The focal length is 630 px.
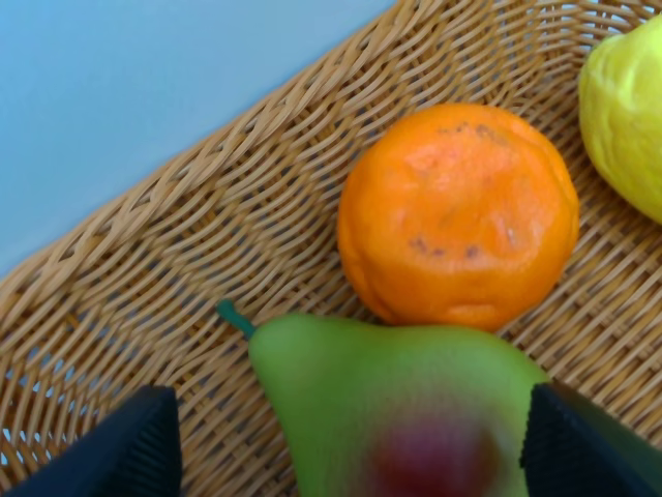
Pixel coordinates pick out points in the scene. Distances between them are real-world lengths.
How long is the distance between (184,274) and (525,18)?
0.153 meters

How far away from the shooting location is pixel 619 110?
0.193 m

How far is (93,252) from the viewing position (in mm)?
174

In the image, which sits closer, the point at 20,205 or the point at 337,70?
the point at 20,205

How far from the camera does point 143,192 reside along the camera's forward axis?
179mm

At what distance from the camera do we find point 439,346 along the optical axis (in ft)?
0.517

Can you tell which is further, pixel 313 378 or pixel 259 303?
pixel 259 303

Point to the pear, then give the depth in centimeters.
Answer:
(403,405), 14.7 centimeters

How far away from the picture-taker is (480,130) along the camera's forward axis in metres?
0.176

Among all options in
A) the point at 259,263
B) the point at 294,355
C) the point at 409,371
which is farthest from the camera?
the point at 259,263

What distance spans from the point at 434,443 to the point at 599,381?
0.275 feet

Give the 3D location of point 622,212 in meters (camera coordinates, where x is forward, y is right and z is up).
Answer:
(0.220, 0.101, 0.011)

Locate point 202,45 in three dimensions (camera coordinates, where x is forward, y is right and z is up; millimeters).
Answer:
(173, -35, 55)

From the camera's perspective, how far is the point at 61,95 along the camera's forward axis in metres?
0.158

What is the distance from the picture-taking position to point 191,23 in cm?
16.8

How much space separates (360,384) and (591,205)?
0.117 m

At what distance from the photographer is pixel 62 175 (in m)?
0.169

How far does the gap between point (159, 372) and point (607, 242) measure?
0.512ft
